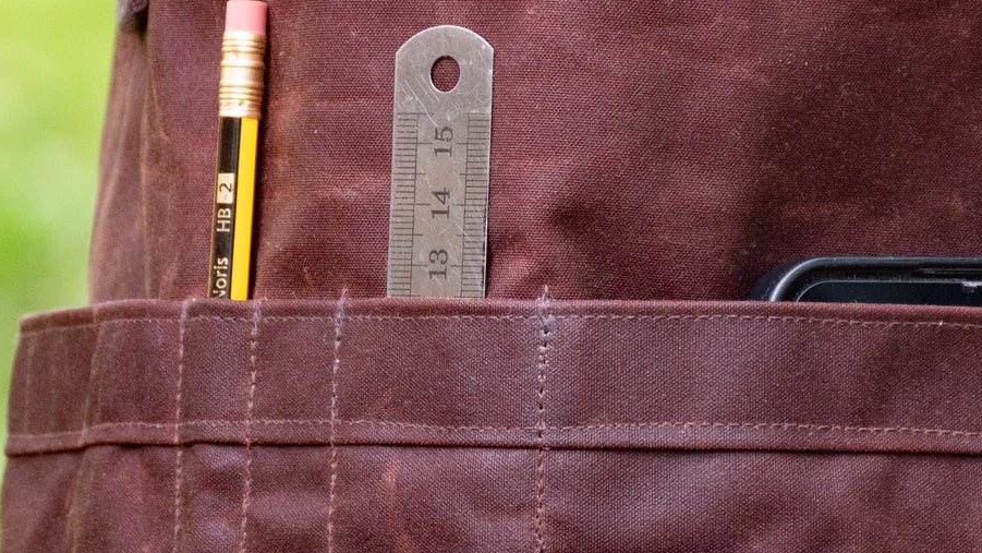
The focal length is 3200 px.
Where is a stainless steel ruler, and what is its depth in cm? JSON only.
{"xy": [439, 166], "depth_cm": 51.6}
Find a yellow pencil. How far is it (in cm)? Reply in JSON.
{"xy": [237, 145], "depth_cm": 53.1}
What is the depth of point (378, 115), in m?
0.520
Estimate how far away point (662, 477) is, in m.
0.501
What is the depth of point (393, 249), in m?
0.519
